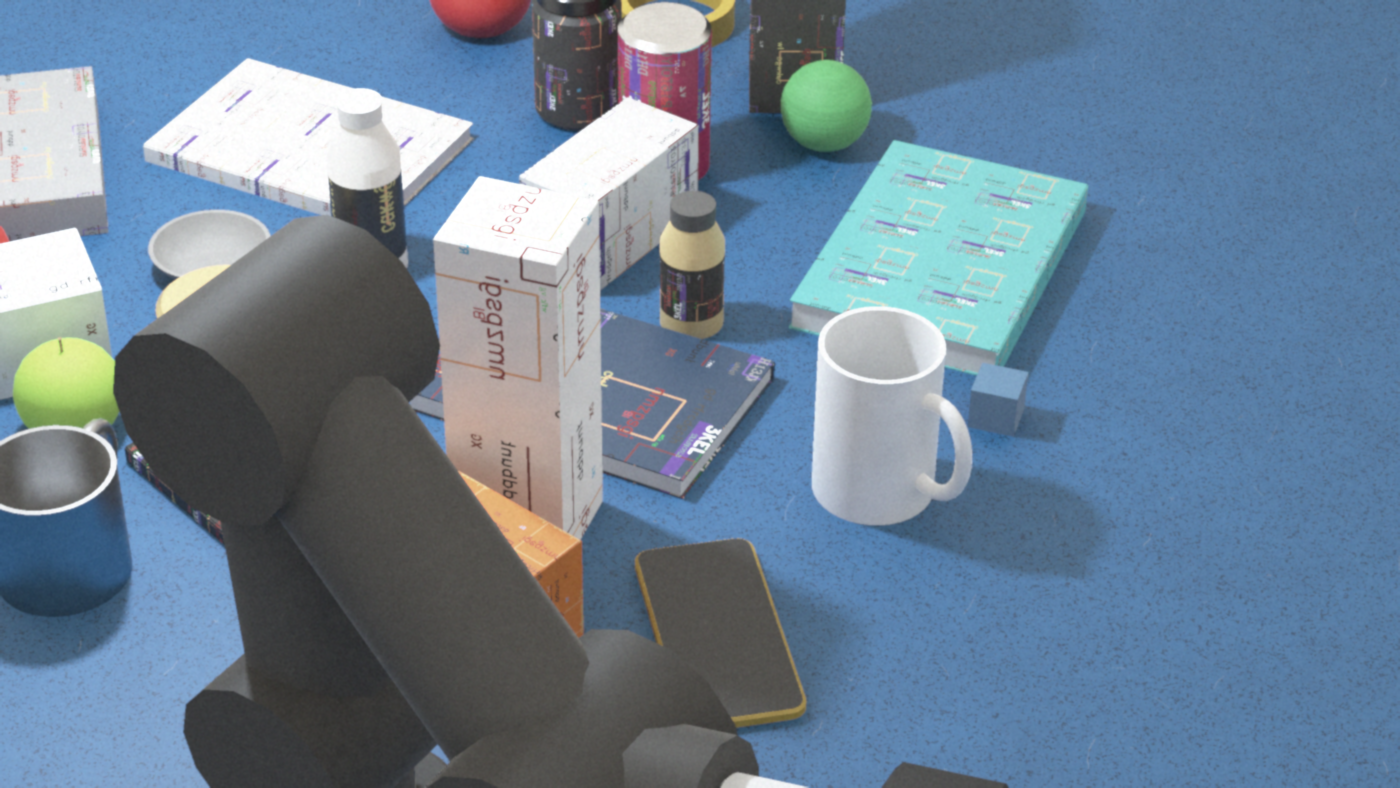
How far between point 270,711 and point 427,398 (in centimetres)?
46.1

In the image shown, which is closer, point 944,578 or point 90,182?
point 944,578

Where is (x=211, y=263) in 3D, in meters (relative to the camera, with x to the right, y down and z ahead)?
(-0.337, -0.090, 1.858)

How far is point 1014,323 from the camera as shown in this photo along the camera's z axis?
5.853 ft

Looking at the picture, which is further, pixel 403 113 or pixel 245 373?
pixel 403 113

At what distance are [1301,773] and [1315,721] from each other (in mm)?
43

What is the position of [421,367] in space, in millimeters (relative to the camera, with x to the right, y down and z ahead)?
(-129, -12, 1247)

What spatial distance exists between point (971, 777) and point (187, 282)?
0.822m

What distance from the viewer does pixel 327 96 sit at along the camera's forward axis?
2011 mm

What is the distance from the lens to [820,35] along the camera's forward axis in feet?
6.506

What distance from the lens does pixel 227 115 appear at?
6.525 feet

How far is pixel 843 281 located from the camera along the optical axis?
1817 millimetres

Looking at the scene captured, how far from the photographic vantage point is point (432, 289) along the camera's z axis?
184.4 centimetres

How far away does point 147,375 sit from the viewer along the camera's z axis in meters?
1.200

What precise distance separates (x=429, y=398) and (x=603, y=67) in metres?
0.360

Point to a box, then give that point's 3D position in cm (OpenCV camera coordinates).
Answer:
(523, 347), at (-10.0, -2.6, 152.6)

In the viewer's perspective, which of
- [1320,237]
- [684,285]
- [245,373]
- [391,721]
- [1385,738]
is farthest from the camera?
[1320,237]

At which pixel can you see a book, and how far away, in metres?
(290,136), 1.967 metres

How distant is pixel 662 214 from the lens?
1.878 m
